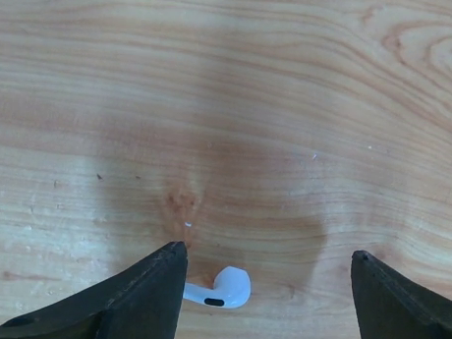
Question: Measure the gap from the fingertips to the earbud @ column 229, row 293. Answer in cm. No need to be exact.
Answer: Close to 2 cm.

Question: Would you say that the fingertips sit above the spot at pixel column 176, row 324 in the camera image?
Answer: Yes.

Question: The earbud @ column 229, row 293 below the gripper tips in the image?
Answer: Yes.

